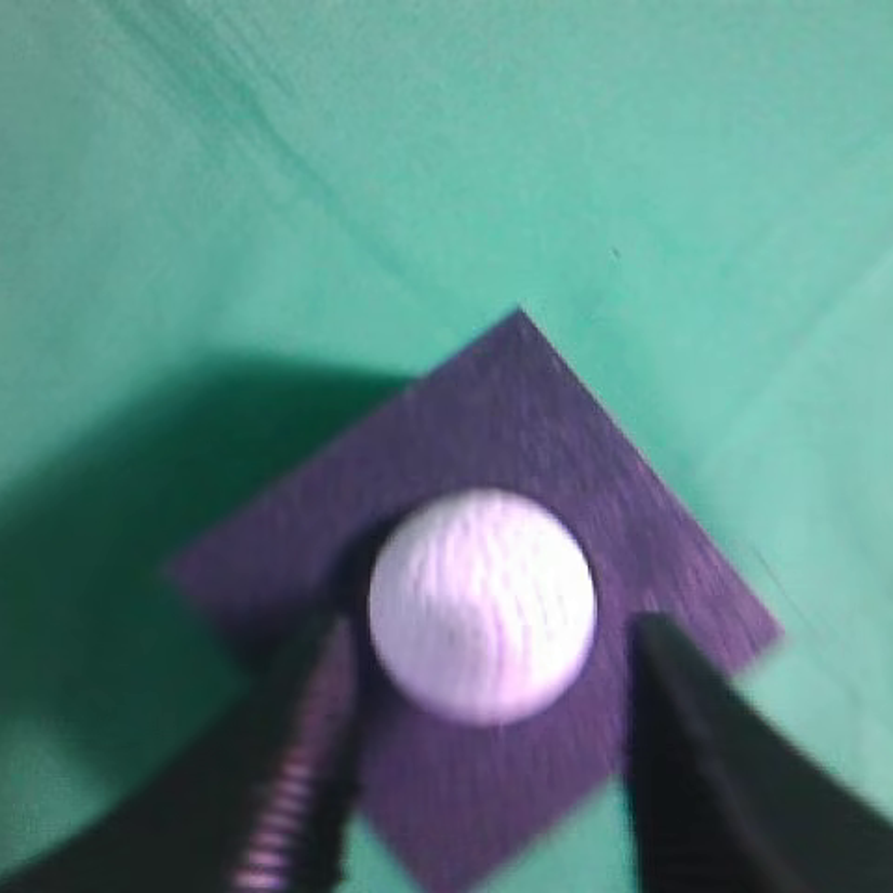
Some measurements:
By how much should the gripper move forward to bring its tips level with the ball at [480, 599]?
0.7 in
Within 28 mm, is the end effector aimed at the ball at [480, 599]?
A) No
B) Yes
B
